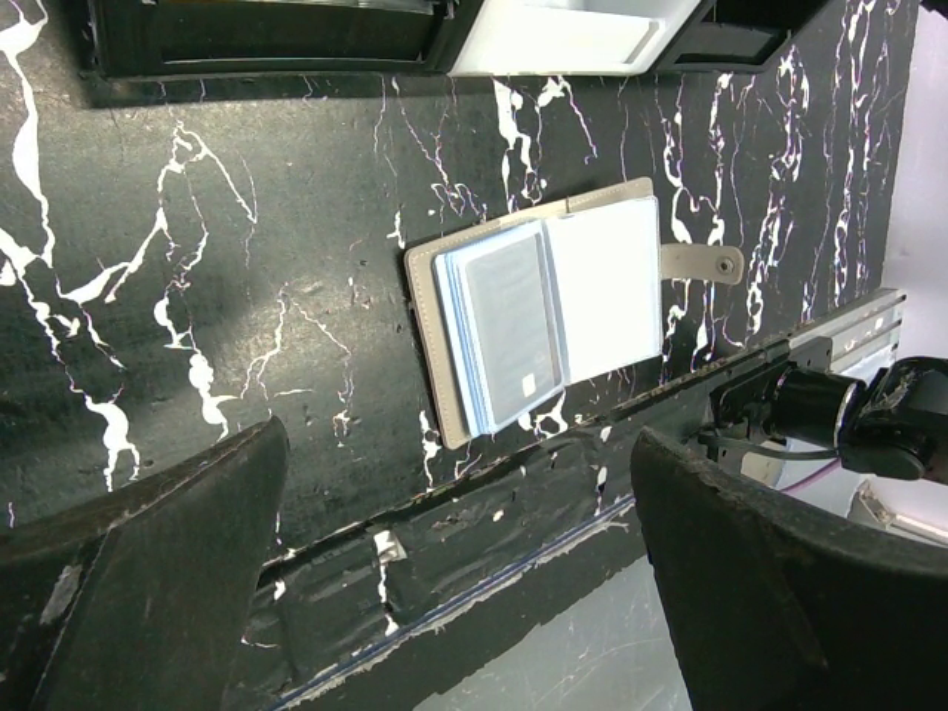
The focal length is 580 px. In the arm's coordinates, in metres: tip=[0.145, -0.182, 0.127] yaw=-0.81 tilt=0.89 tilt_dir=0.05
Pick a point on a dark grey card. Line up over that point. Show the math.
Dark grey card: at (511, 319)
Spot straight below the gripper: (284, 352)
Error right in the picture: about 0.110 m
Error up in the picture: about 0.005 m
Picture right, in the arm's axes = (cos(yaw), sin(yaw)) = (cos(-0.81), sin(-0.81)) = (0.689, -0.724)
Picture up, in the arm's axes = (-sin(yaw), cos(yaw)) = (0.724, 0.689)
Move = error right * picture right + error up * picture up = 0.110 * (0.689, -0.724) + 0.005 * (0.724, 0.689) = (0.079, -0.076) m
New position = tip + move = (0.145, -0.182) + (0.079, -0.076) = (0.224, -0.258) m
Distance to move = sqrt(0.079^2 + (-0.076)^2) = 0.110 m
Lined up to begin with (within 0.02 m)? 0.110 >= 0.02, so no
